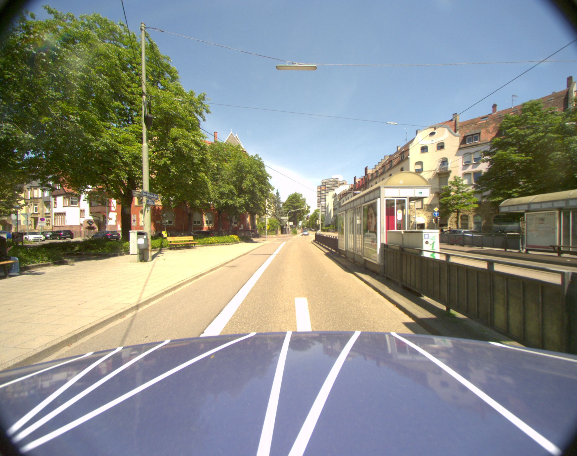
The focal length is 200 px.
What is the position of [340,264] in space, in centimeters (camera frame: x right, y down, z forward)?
(219, 148, 878)

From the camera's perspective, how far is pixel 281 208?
57.7 metres

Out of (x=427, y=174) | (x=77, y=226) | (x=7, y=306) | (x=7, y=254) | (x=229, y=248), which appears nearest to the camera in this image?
(x=7, y=306)

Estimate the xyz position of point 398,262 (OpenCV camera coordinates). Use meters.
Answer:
(2.52, 0.75, 4.71)

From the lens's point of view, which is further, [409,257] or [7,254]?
[7,254]

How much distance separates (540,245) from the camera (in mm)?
9911

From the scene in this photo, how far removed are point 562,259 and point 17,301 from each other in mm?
18537

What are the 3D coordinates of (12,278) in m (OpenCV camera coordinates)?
(-7.66, 1.32, 5.60)

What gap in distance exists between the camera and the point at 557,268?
7.79 metres

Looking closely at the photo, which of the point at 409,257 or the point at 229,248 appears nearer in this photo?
the point at 409,257

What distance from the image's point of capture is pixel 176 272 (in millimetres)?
7448

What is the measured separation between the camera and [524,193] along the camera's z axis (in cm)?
1819

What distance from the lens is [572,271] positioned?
7363mm

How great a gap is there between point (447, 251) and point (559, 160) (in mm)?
11839

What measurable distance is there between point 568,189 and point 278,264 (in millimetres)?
22590

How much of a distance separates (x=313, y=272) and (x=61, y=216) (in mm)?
59858

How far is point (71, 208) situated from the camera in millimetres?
40849

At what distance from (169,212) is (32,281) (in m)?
29.3

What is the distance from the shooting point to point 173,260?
10.0 meters

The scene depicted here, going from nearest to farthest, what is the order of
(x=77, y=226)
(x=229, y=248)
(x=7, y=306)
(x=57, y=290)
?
(x=7, y=306)
(x=57, y=290)
(x=229, y=248)
(x=77, y=226)

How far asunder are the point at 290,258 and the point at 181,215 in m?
28.4

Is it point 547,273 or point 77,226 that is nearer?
point 547,273

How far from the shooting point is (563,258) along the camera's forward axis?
938 centimetres
